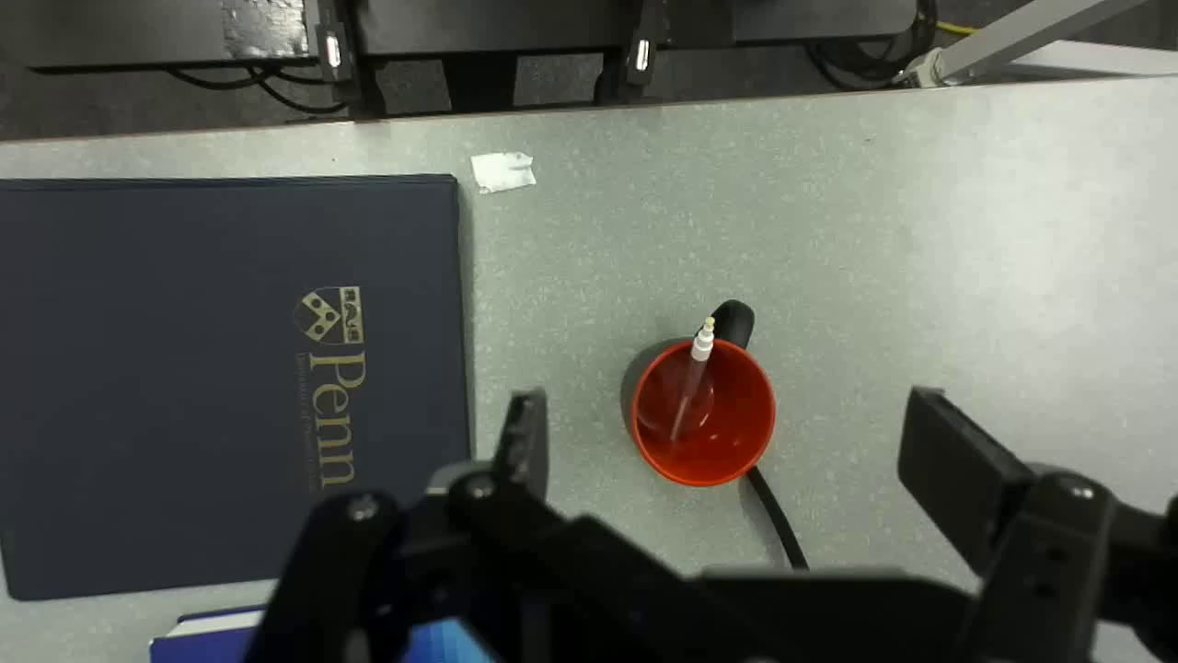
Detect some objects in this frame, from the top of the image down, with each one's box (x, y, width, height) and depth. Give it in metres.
white paper scrap: [470, 152, 67, 41]; 0.463 m
dark blue folder: [0, 176, 469, 423]; 0.425 m
red mug: [627, 300, 149, 187]; 0.469 m

